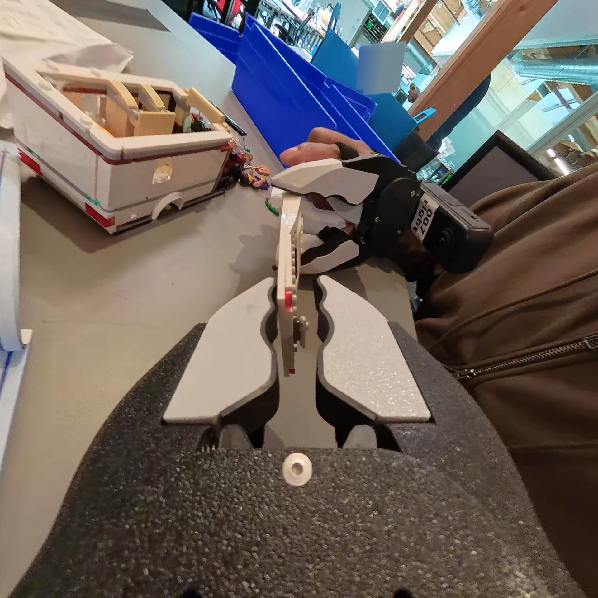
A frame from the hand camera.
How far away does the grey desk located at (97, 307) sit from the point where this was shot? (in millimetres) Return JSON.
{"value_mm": 148}
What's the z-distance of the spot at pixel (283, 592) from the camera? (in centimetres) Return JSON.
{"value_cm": 3.6}
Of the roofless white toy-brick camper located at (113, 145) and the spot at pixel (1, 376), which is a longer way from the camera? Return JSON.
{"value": "roofless white toy-brick camper located at (113, 145)"}
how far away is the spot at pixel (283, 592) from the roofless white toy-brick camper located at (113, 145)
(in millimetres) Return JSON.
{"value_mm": 182}
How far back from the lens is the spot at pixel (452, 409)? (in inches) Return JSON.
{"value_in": 2.6}
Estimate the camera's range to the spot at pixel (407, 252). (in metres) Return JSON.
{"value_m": 0.417}
